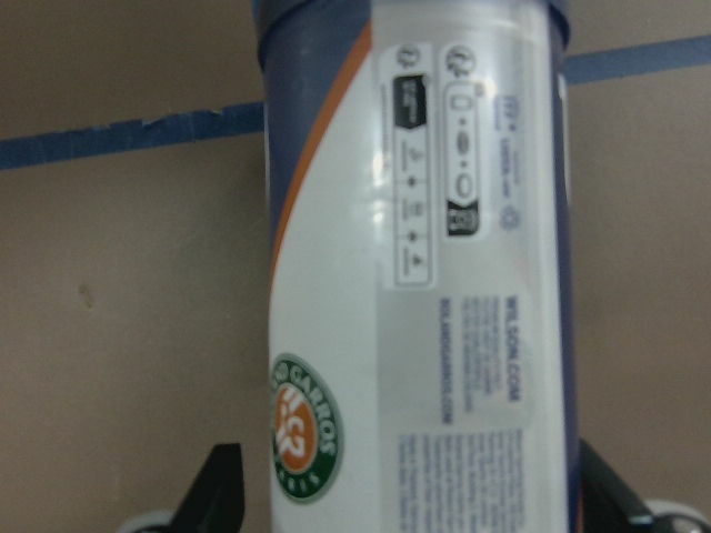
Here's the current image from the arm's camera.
### what's the real distance the spot at (x=211, y=350) to the spot at (x=682, y=84)
I need it in inches. Round it.
I get 8 inches.

### Is the spot at (x=211, y=350) set back farther from the camera than the spot at (x=327, y=429)?
Yes

### I want to know how far the spot at (x=200, y=70) is from the camera. I need it in inches. Round it.
7 inches, roughly.

### Which is the closer of the two, the spot at (x=226, y=499) or the spot at (x=506, y=390)?
That would be the spot at (x=506, y=390).

